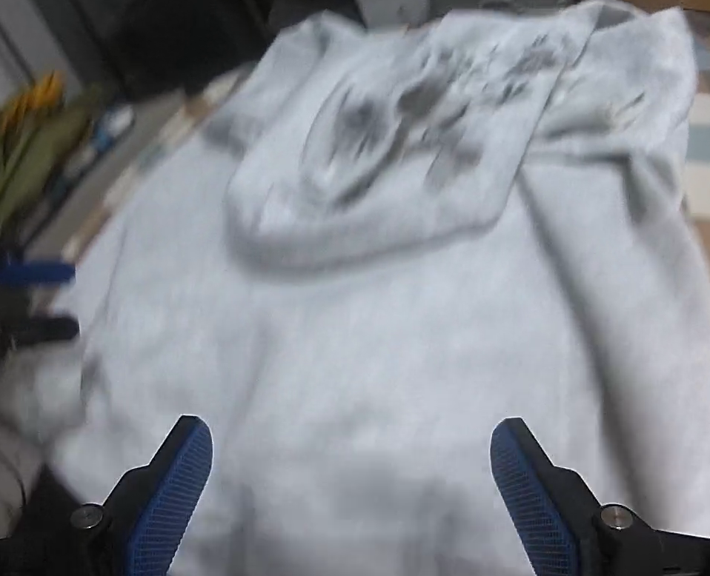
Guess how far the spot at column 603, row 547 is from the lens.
6 cm
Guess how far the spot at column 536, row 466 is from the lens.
9 cm
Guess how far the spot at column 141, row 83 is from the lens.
218 cm
